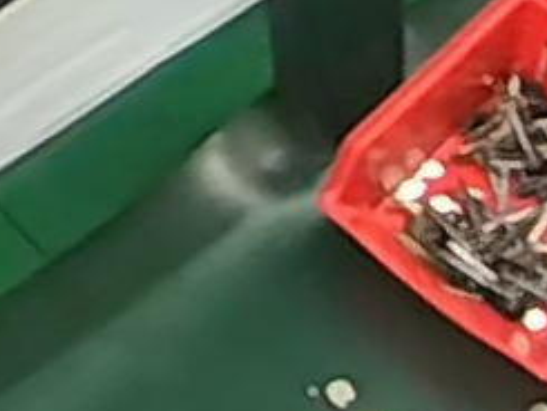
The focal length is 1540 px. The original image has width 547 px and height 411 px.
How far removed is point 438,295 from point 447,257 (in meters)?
0.032

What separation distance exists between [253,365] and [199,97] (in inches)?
4.78

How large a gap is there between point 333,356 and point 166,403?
67 millimetres

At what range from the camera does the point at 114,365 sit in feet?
2.031

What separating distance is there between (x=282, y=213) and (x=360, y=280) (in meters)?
0.046

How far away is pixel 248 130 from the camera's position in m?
0.657

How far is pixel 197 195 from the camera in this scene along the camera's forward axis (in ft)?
2.157

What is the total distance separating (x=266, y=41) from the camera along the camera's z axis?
653 millimetres

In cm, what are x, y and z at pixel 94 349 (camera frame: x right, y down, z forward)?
(-7.1, 5.7, 62.5)

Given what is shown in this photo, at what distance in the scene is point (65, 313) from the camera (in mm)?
657

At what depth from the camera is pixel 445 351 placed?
23.92 inches

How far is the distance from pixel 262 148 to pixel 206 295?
0.069 metres

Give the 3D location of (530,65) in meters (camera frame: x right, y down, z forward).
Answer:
(0.110, -0.060, 0.654)

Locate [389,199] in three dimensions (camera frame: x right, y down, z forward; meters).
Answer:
(0.049, -0.002, 0.645)

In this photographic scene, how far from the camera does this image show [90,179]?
2.174ft

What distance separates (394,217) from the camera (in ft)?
2.101

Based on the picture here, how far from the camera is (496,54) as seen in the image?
0.665 metres
